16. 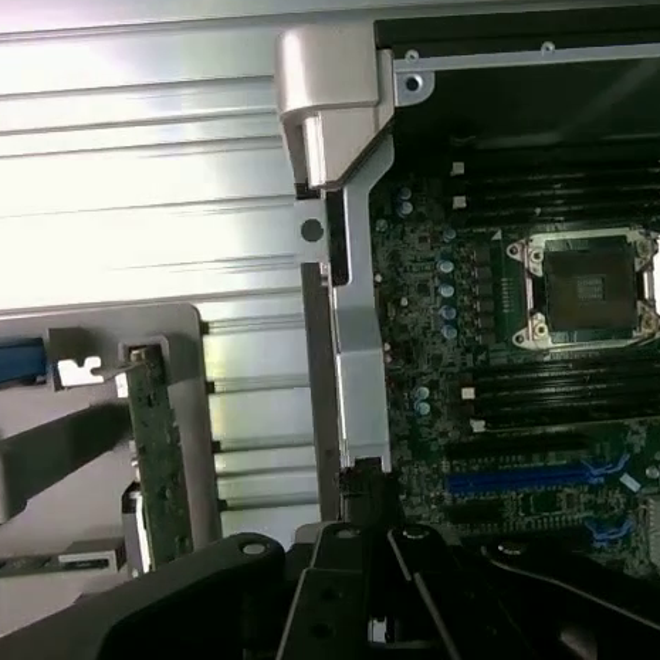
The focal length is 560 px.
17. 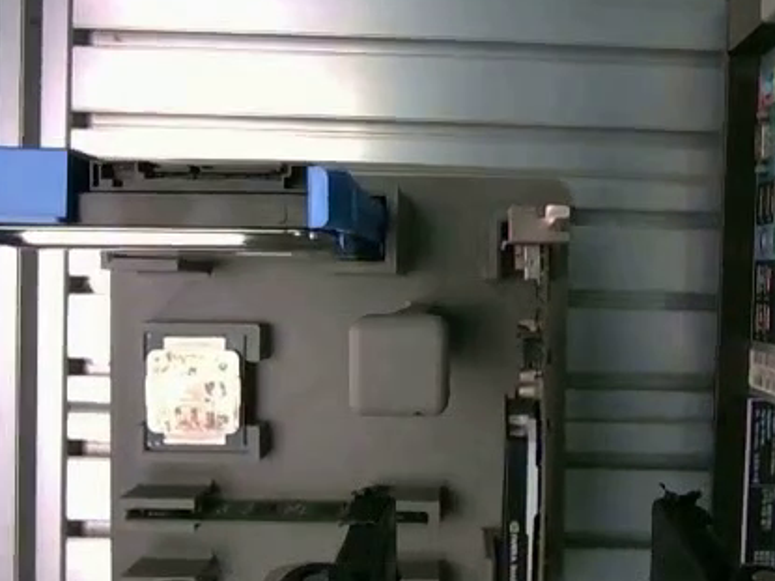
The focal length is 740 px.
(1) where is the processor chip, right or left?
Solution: Left.
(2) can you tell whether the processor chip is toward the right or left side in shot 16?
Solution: Right.
